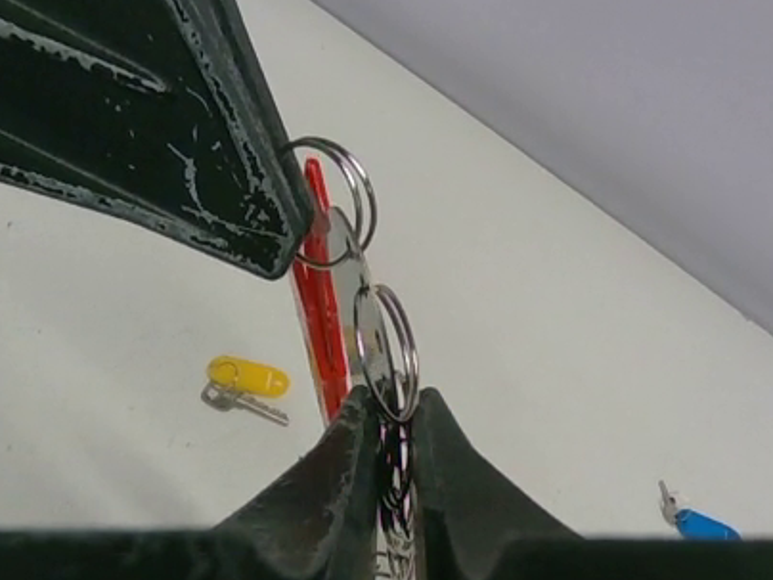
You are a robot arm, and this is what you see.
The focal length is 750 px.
the yellow-capped key from gripper fingertips (cm): 31.1
